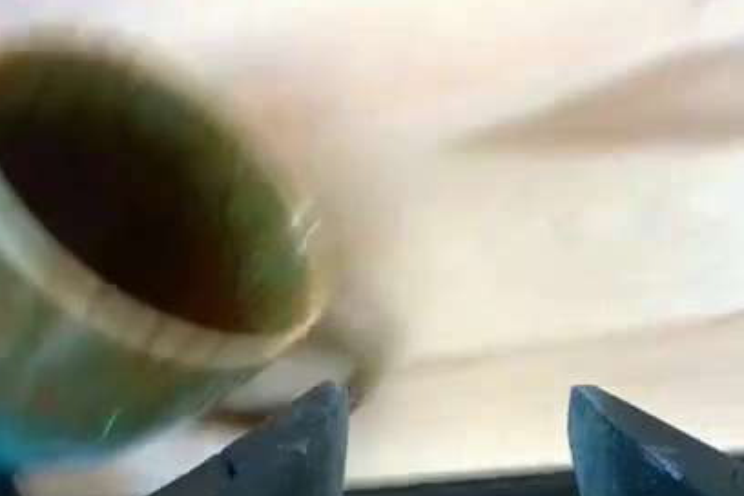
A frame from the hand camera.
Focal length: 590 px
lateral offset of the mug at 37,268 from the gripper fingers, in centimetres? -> Left by 8.7 cm
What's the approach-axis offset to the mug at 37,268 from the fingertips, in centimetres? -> 1.8 cm
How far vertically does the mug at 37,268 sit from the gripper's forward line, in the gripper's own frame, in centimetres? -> Up by 2.3 cm
